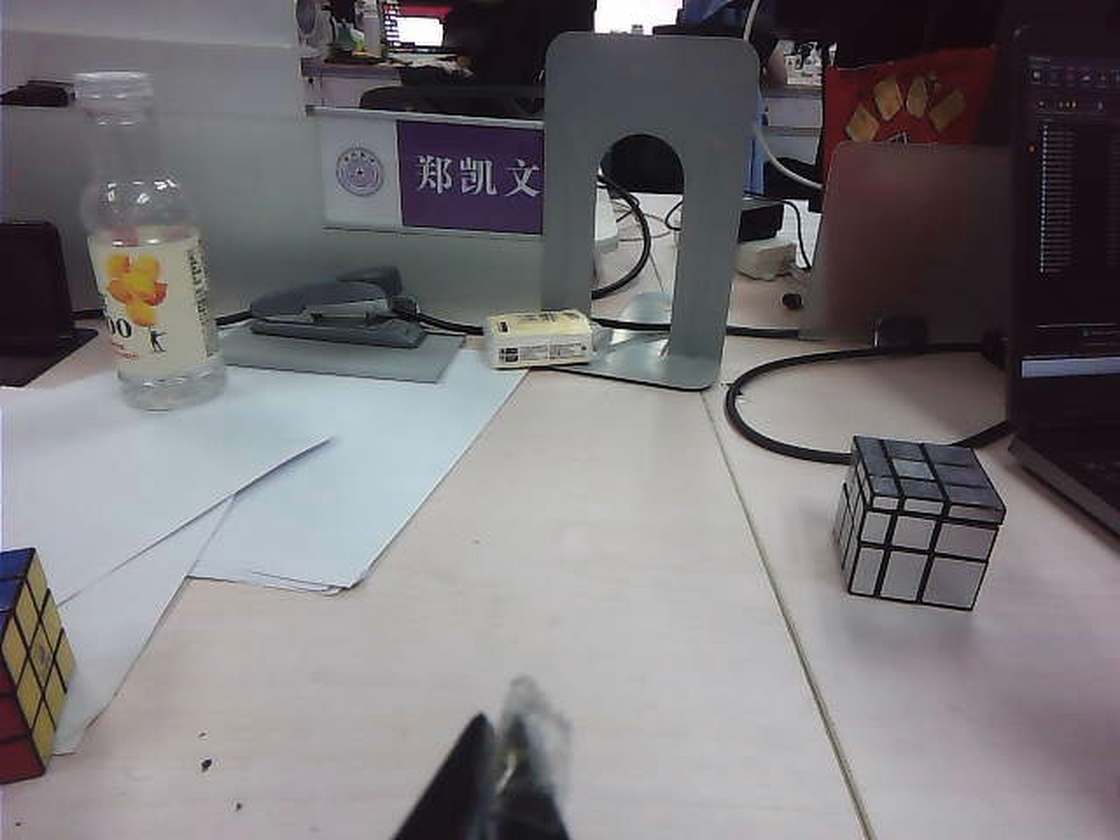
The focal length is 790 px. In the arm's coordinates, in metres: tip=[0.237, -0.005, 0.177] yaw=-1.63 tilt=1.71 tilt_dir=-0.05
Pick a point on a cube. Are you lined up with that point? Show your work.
Cube: pixel (919, 511)
Going straight down, the gripper lands: below the image
Error right in the image ≈ 0.163 m
Error up in the image ≈ 0.240 m
Image right, in the arm's axes = (cos(yaw), sin(yaw)) = (cos(-1.63), sin(-1.63)) = (-0.059, -0.998)
Image up, in the arm's axes = (-sin(yaw), cos(yaw)) = (0.998, -0.059)
Move = error right × image right + error up × image up = 0.163 × (-0.059, -0.998) + 0.240 × (0.998, -0.059) = (0.230, -0.177) m
New position = tip + move = (0.237, -0.005) + (0.230, -0.177) = (0.467, -0.182) m
Distance to move = √(0.230² + (-0.177)²) = 0.290 m
Lined up (within 0.02 m)? 0.290 ≥ 0.02, so no
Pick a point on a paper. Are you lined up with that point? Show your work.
Paper: pixel (312, 524)
Going straight down, the gripper lands: below the image
Error right in the image ≈ -0.127 m
Error up in the image ≈ 0.281 m
Image right, in the arm's axes = (cos(yaw), sin(yaw)) = (cos(-1.63), sin(-1.63)) = (-0.059, -0.998)
Image up, in the arm's axes = (-sin(yaw), cos(yaw)) = (0.998, -0.059)
Move = error right × image right + error up × image up = -0.127 × (-0.059, -0.998) + 0.281 × (0.998, -0.059) = (0.288, 0.110) m
New position = tip + move = (0.237, -0.005) + (0.288, 0.110) = (0.525, 0.105) m
Distance to move = √(0.288² + 0.110²) = 0.308 m
Lined up (within 0.02 m)? 0.308 ≥ 0.02, so no
